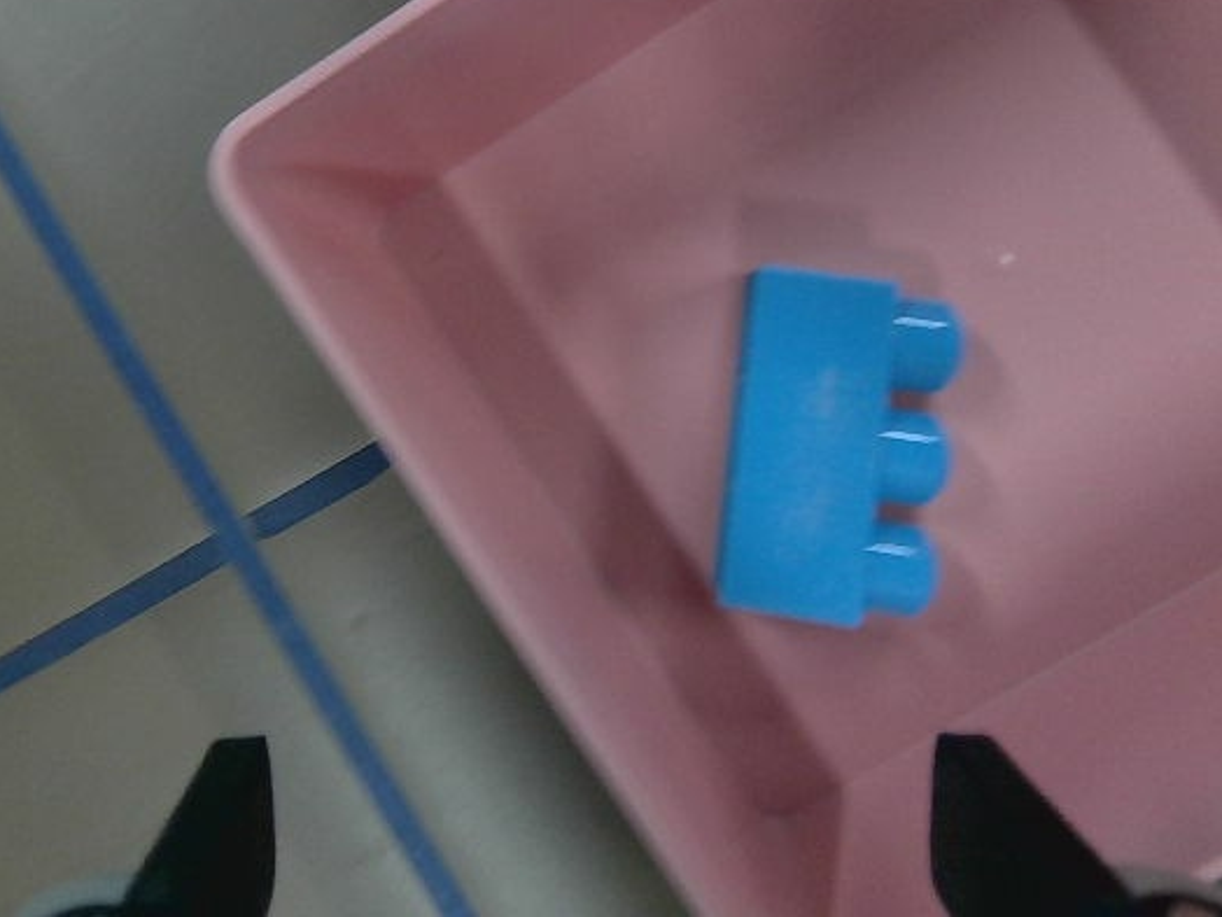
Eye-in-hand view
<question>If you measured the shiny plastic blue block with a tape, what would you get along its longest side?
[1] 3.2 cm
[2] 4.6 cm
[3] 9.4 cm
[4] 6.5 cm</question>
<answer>3</answer>
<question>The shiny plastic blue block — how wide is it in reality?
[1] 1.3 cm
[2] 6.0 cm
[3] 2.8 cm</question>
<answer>2</answer>
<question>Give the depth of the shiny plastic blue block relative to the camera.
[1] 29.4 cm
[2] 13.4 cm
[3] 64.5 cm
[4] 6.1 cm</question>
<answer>1</answer>
